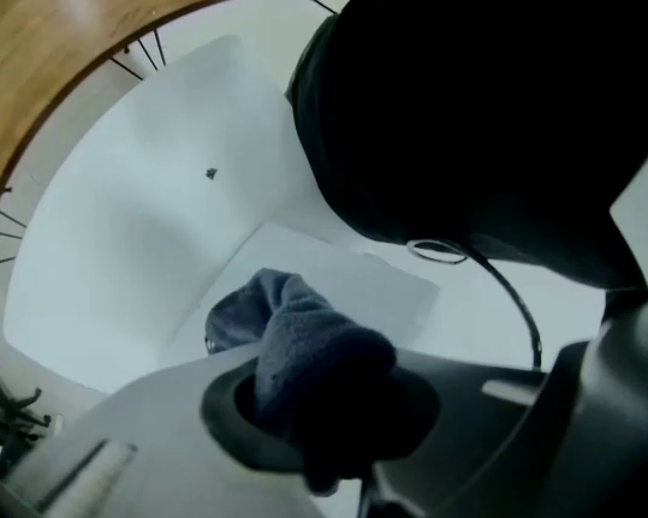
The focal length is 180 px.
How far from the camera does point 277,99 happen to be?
0.225 m

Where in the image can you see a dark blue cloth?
(303, 346)

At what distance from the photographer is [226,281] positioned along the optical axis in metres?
0.235

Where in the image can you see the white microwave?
(143, 231)

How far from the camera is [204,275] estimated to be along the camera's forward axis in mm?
230

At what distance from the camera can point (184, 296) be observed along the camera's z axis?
0.215m

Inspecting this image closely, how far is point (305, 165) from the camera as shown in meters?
0.299

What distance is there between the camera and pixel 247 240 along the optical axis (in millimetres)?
263

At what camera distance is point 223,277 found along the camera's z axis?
240mm

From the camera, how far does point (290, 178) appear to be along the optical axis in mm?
285
